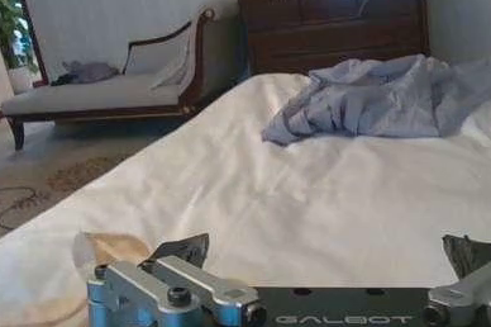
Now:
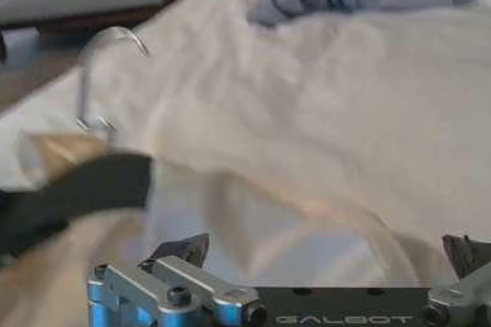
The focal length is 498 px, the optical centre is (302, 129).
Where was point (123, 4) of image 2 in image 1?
[140, 104]
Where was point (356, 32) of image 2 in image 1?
[355, 156]
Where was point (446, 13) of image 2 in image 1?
[433, 143]
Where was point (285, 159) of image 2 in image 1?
[293, 266]
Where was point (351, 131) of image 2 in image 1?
[348, 245]
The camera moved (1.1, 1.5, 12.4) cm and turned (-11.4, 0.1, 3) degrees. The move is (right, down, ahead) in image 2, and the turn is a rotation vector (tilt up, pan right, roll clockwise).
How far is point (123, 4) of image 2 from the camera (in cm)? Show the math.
Match in image 1: (140, 104)
Lens distortion: small
Corrected for the turn = (140, 104) rotated by (11.4, -0.1, -3) degrees = (131, 11)
Disparity in x = 131 - 123 = 8 px, too small to triangulate
Depth by eye ≈ 309.4 cm
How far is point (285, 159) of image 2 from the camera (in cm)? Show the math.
Match in image 1: (293, 266)
Lens distortion: small
Corrected for the turn = (293, 266) rotated by (11.4, -0.1, -3) degrees = (297, 164)
Disparity in x = 297 - 285 = 12 px
Pixels from centre = 297 - 302 = -5 px
Depth = (focal length × move right - pixels from centre × move ahead) / disparity = (498 × 1.1 - (-5) × 12.4) / 12 = (547.8 - (-62)) / 12 = 609.8 / 12 = 50.8 cm
